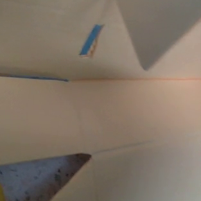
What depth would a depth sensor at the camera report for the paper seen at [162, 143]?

~15.7cm

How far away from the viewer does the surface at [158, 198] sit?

~14.7cm

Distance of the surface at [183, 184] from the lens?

~15.7cm

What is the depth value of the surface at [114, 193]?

~13.6cm

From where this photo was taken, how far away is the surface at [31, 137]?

~12.6cm

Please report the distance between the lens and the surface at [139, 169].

~14.6cm

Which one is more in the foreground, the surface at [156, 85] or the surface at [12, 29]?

the surface at [12, 29]

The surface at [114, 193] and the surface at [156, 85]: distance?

~7.4cm

